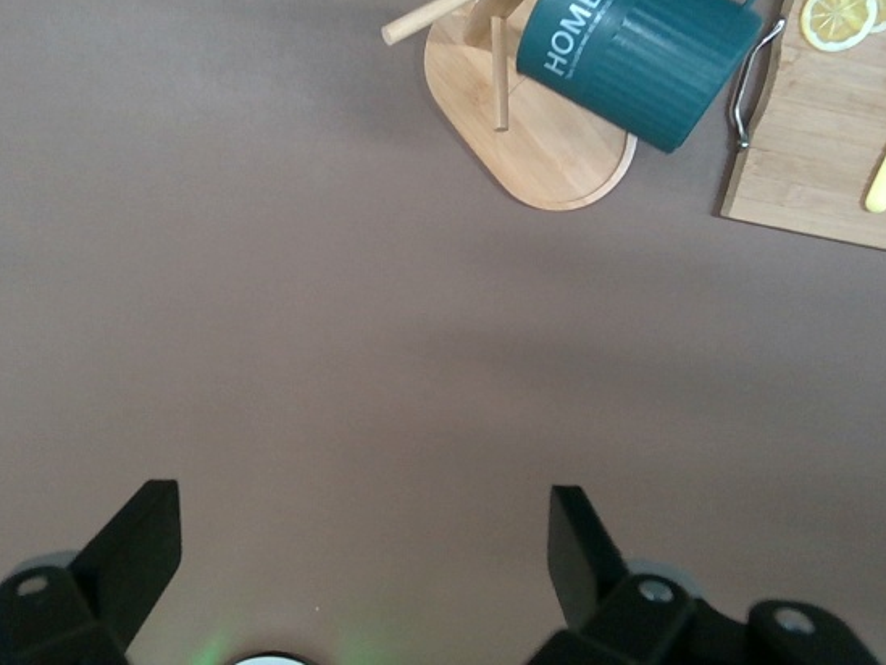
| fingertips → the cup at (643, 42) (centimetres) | 25.3 |
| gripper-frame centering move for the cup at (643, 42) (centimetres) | right by 12.3, then up by 16.5 |
